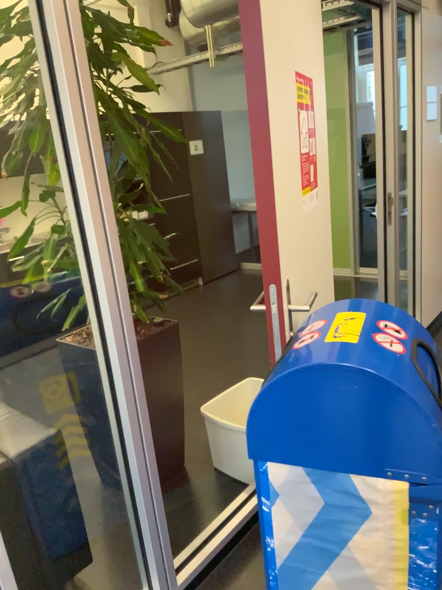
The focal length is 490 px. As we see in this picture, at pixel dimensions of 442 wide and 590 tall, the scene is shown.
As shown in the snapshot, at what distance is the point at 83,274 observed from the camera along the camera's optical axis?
1.34 m

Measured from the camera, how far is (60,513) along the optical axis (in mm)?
1657

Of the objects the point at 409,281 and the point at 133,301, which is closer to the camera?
the point at 133,301

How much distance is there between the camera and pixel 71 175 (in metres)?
1.30

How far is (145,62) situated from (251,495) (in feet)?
5.81

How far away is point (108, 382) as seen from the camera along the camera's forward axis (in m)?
1.44

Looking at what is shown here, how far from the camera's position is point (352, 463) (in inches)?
36.9

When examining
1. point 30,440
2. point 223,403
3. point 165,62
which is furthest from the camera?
point 223,403

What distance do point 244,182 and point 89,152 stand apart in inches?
36.5

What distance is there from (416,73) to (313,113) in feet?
6.33

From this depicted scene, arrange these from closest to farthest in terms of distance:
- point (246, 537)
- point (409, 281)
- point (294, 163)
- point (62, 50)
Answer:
point (62, 50) < point (294, 163) < point (246, 537) < point (409, 281)

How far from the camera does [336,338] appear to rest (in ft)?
3.32

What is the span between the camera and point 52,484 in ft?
5.33

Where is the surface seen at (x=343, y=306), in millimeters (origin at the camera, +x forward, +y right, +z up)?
(1182, 295, -43)

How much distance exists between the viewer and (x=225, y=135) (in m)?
1.95

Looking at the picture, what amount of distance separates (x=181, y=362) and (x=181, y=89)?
108cm

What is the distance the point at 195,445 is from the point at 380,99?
2057 millimetres

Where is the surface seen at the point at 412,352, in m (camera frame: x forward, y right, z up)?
(1.02, 0.40, -0.13)

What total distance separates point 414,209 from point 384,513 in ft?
8.77

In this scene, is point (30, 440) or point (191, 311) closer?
point (30, 440)

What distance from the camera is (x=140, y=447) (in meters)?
1.45

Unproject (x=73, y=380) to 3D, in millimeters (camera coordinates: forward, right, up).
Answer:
(1881, -559, -350)
